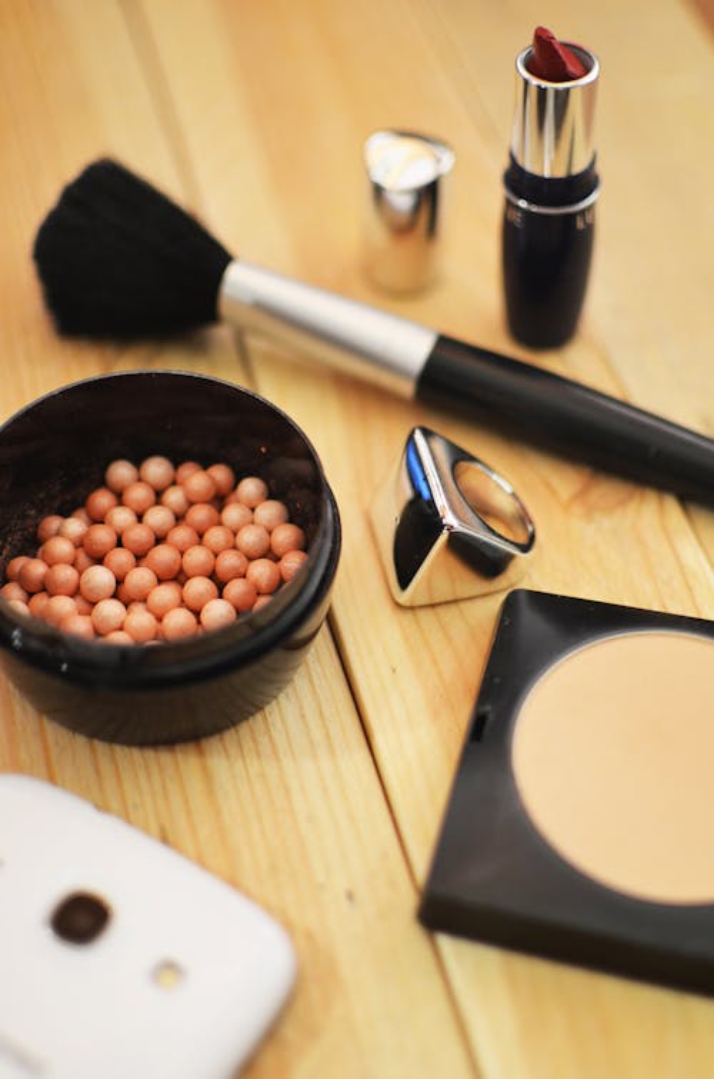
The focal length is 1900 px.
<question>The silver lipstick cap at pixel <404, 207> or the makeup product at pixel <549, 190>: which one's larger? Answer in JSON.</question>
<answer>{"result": "makeup product"}</answer>
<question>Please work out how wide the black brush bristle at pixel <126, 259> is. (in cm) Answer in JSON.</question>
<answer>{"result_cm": 3.3}</answer>
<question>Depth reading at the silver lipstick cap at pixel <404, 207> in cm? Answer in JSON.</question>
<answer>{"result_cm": 38.9}</answer>
